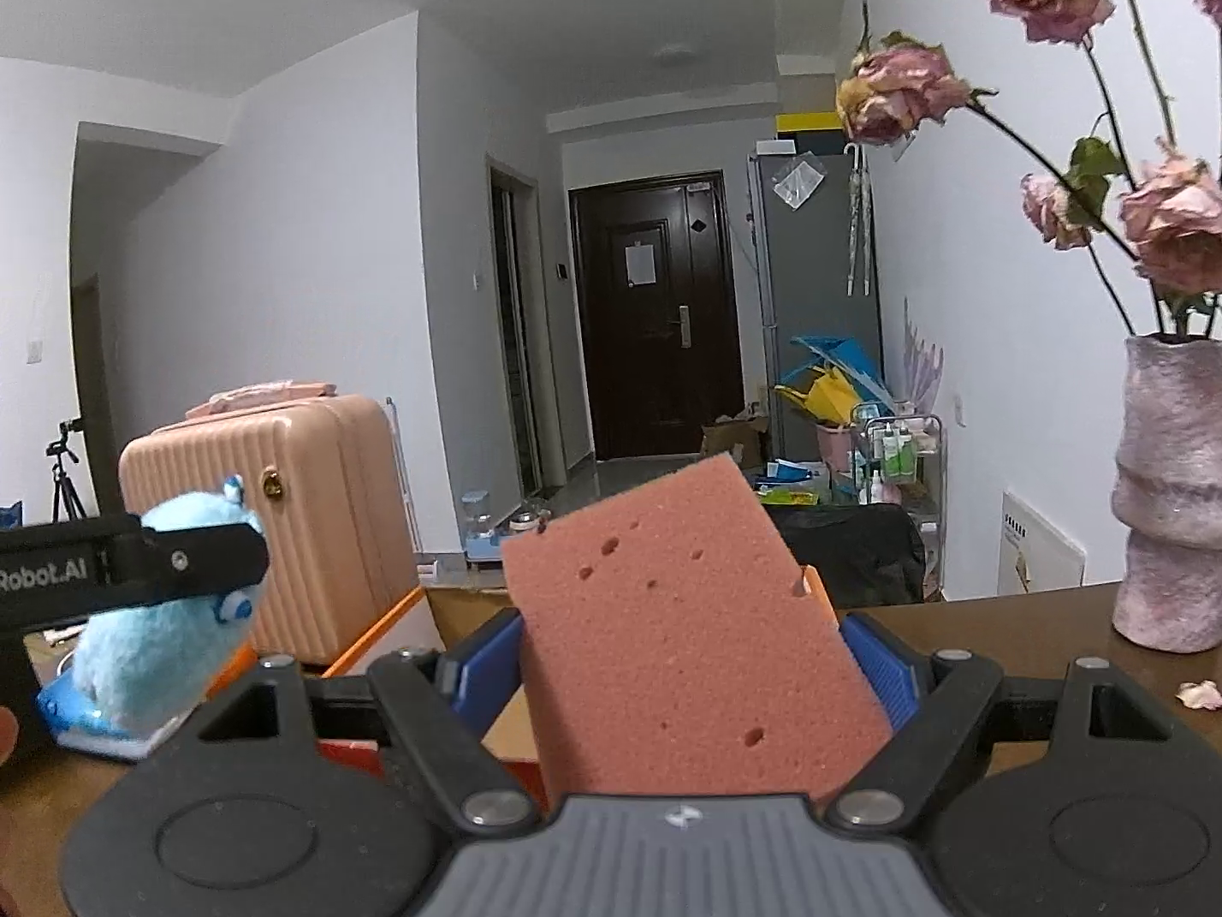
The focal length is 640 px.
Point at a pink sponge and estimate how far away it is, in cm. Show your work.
Location: (682, 662)
Edge pixels: (532, 724), (824, 605)
Size in the image = sqrt((824 - 532)**2 + (724 - 605)**2) = 315 px
Real size ~ 6.3 cm
Depth = focal length * real size / size in the image = 640 * 6.3 / 315 = 12.8 cm
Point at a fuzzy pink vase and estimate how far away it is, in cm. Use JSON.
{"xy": [1190, 453], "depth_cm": 33.5}
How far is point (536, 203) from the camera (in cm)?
383.2
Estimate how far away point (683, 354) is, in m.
4.650
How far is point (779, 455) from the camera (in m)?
3.078
